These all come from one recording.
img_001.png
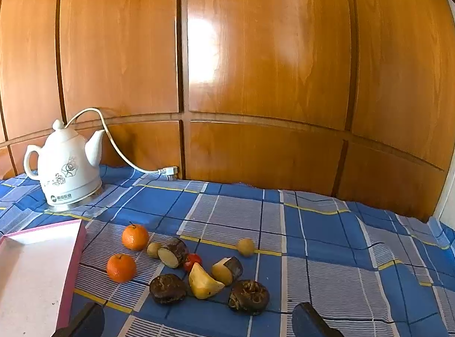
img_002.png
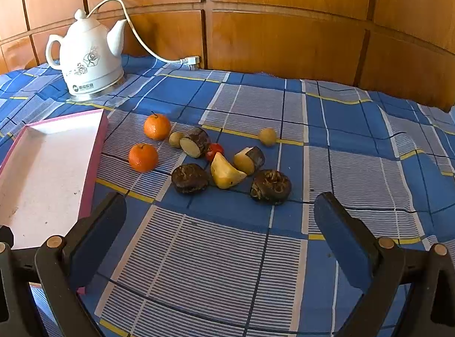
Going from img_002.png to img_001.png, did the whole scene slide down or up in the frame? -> down
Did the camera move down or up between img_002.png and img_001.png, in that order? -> up
